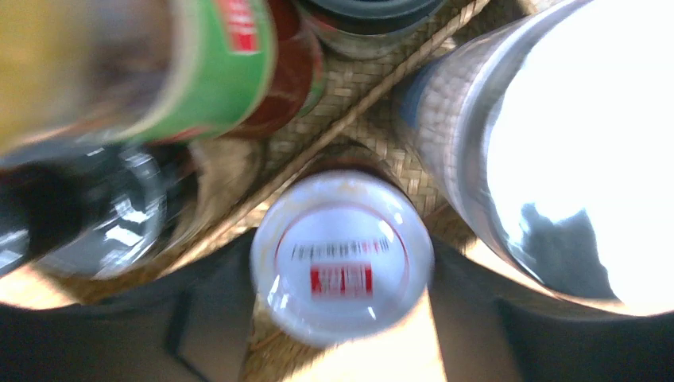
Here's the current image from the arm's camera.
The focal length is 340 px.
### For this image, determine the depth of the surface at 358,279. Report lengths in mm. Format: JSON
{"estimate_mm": 110}

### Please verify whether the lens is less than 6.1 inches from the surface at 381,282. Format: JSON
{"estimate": true}

